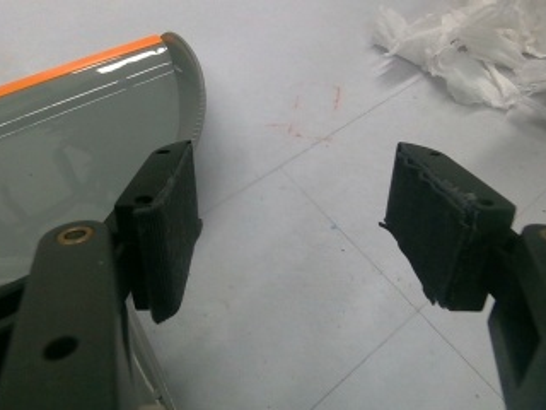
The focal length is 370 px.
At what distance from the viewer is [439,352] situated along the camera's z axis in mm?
146

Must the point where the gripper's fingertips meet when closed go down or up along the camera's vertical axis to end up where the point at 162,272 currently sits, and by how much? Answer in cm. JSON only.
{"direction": "down", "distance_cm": 2.0}

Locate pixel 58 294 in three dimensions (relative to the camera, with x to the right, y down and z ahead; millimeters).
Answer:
(-36, 15, 61)

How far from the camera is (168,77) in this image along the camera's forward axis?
0.732 ft

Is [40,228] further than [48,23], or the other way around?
[48,23]

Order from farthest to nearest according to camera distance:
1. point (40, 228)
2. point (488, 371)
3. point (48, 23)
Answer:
1. point (48, 23)
2. point (40, 228)
3. point (488, 371)

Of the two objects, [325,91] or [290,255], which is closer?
[290,255]

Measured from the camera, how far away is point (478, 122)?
0.678 feet

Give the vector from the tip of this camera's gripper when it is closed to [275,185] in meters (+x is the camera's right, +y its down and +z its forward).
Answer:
(-0.003, -0.005, 0.079)

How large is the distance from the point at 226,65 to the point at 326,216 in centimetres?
12.1

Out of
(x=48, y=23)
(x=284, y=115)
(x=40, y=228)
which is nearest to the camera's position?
(x=40, y=228)

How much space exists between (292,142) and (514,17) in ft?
0.628

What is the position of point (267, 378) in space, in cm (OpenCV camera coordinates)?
(-0.2, 6.6, 14.1)

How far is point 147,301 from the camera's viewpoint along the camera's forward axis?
85 millimetres

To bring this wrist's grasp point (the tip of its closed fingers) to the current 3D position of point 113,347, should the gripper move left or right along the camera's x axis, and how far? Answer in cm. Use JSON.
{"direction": "left", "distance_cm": 2.7}

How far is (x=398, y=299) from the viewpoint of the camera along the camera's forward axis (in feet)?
0.515

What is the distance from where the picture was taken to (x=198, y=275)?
16.2cm

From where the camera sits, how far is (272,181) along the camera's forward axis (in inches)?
7.38

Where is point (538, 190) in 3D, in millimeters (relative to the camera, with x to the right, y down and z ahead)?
(132, -7, 184)

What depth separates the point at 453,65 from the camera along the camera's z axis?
22.9cm

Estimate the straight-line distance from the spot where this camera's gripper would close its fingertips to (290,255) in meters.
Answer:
0.065

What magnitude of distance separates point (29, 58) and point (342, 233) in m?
0.224

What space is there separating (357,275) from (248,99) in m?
0.120

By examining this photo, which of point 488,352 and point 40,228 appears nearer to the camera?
point 488,352

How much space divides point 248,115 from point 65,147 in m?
0.100

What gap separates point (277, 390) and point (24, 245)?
130 mm

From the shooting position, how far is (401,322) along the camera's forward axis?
152 mm
